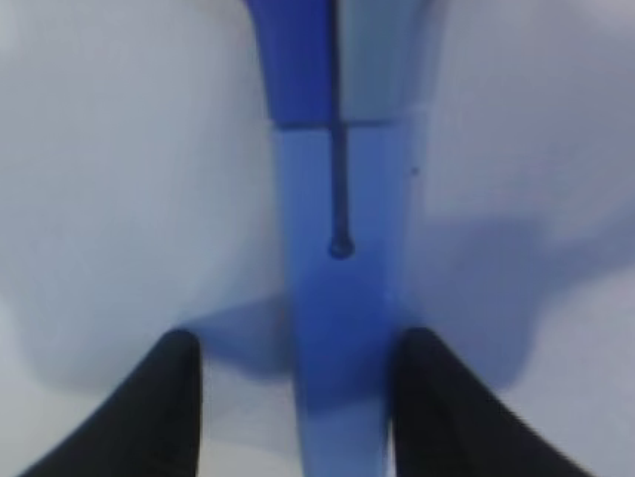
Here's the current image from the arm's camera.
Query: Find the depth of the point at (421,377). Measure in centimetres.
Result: The point at (421,377) appears at a camera distance of 10.3cm.
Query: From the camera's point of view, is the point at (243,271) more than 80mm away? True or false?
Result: true
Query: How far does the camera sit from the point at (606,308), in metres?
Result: The point at (606,308) has a depth from the camera of 0.121m.
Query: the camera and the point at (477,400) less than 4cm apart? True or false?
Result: false
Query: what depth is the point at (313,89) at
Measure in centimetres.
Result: The point at (313,89) has a depth from the camera of 9.8cm.
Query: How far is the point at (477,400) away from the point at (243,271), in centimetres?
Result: From the point at (477,400) to the point at (243,271) it is 4.2cm.
